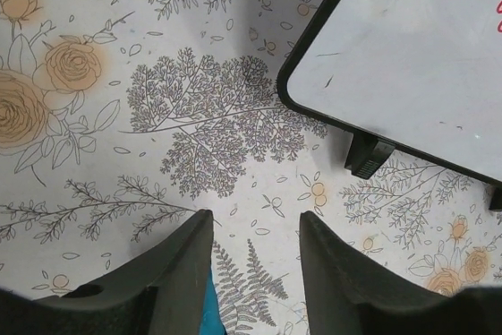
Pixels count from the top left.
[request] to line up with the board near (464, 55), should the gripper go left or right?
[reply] right
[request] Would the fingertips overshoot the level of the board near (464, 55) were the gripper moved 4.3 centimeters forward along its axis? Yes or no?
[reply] No.
